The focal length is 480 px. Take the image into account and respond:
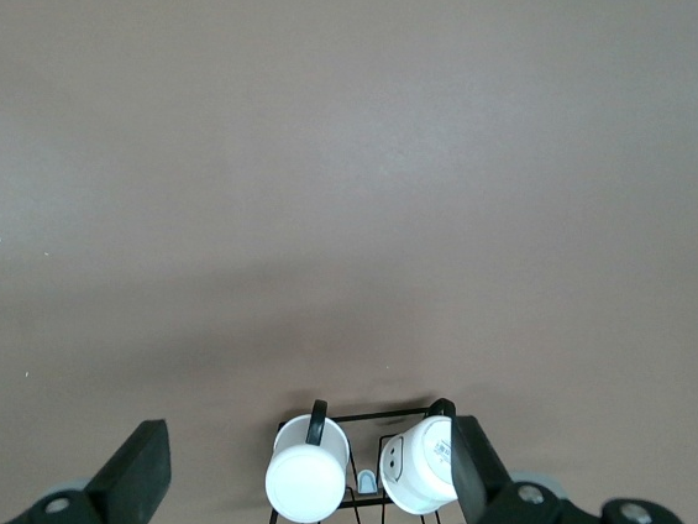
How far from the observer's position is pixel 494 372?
656 mm

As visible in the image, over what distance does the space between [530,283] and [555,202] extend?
11.1cm

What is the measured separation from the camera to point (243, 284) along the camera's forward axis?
0.636 m

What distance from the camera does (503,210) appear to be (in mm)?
624

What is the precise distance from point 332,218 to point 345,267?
67 mm

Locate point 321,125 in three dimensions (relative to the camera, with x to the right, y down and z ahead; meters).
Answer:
(-0.035, -0.175, 0.607)

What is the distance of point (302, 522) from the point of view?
1.680 ft

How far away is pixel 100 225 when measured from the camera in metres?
0.623

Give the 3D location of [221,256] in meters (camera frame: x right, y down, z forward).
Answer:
(-0.168, -0.008, 0.630)

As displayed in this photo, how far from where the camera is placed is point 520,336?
25.56 inches

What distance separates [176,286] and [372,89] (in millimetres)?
363

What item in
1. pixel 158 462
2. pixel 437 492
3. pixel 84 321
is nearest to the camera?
pixel 158 462

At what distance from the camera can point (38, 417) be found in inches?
25.95

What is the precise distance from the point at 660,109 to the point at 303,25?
46.7cm

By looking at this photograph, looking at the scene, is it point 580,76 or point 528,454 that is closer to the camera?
point 580,76

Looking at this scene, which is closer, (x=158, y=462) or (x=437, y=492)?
(x=158, y=462)

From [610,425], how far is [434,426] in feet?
1.022

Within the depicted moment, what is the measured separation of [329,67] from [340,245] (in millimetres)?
226

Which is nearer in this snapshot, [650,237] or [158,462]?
[158,462]

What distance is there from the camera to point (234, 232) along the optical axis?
62.6cm

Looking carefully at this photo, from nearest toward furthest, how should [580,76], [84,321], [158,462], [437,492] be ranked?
[158,462], [437,492], [580,76], [84,321]

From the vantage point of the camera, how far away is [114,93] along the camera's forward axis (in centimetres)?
59.8

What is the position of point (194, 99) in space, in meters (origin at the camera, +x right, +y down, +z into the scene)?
(-0.197, -0.207, 0.600)
